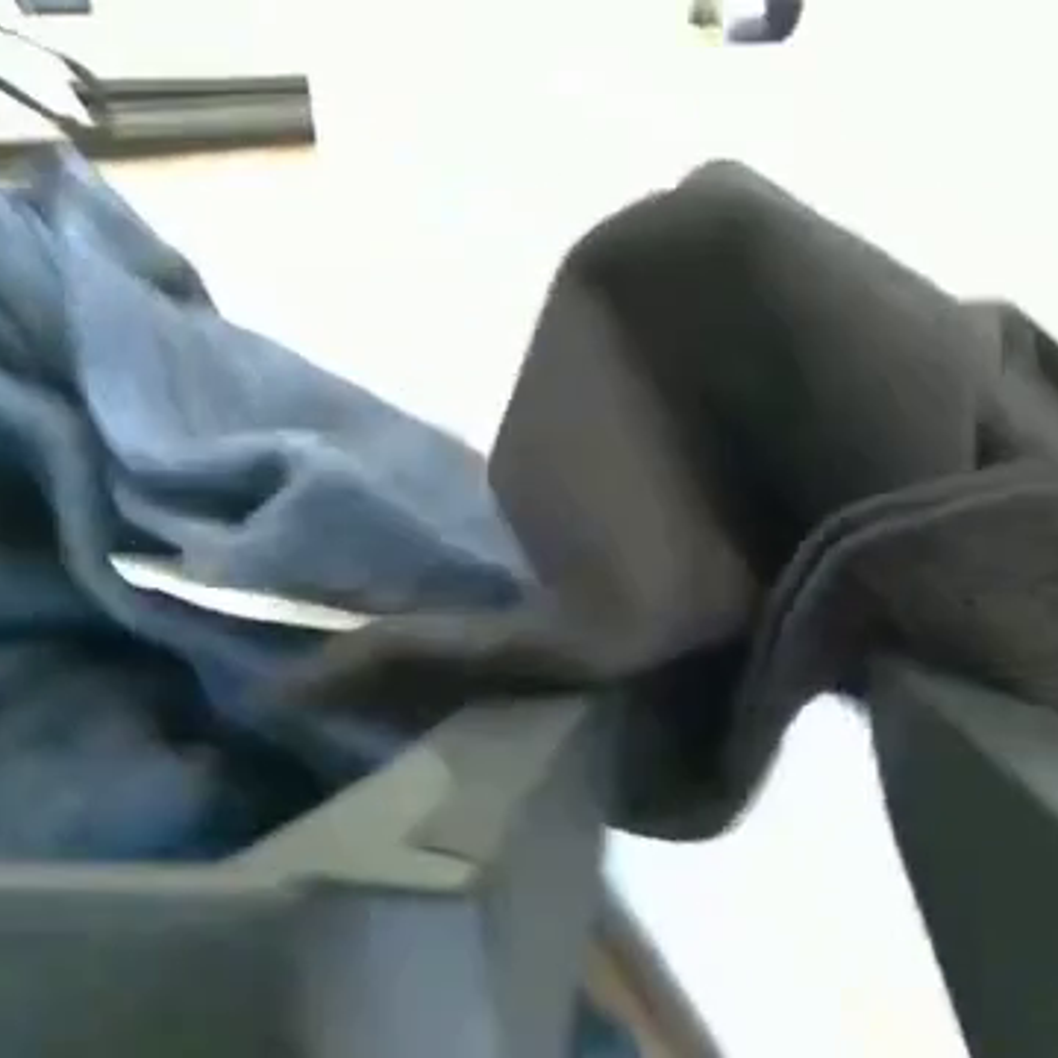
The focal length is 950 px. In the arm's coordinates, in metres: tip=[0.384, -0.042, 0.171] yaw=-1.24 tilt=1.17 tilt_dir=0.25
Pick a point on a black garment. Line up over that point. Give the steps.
Black garment: pixel (1035, 501)
Where the gripper would land: (743, 693)
Error right in the picture ≈ 0.018 m
Error up in the picture ≈ -0.002 m
Picture right, in the arm's axes = (cos(yaw), sin(yaw)) = (cos(-1.24), sin(-1.24)) = (0.325, -0.946)
Picture up, in the arm's axes = (-sin(yaw), cos(yaw)) = (0.946, 0.325)
Move = error right × picture right + error up × picture up = 0.018 × (0.325, -0.946) + (-0.002) × (0.946, 0.325) = (0.004, -0.018) m
Goal = tip + move = (0.384, -0.042) + (0.004, -0.018) = (0.388, -0.060) m
Length of the move = √(0.004² + (-0.018)²) = 0.018 m
Already lined up (within 0.02 m)? 0.018 < 0.02, so yes
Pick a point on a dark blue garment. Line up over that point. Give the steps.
Dark blue garment: pixel (10, 501)
Where the gripper would land: (743, 693)
Error right in the picture ≈ -0.095 m
Error up in the picture ≈ 0.025 m
Picture right, in the arm's axes = (cos(yaw), sin(yaw)) = (cos(-1.24), sin(-1.24)) = (0.325, -0.946)
Picture up, in the arm's axes = (-sin(yaw), cos(yaw)) = (0.946, 0.325)
Move = error right × picture right + error up × picture up = -0.095 × (0.325, -0.946) + 0.025 × (0.946, 0.325) = (-0.007, 0.098) m
Goal = tip + move = (0.384, -0.042) + (-0.007, 0.098) = (0.377, 0.056) m
Length of the move = √((-0.007)² + 0.098²) = 0.098 m
Already lined up (within 0.02 m)? 0.098 ≥ 0.02, so no
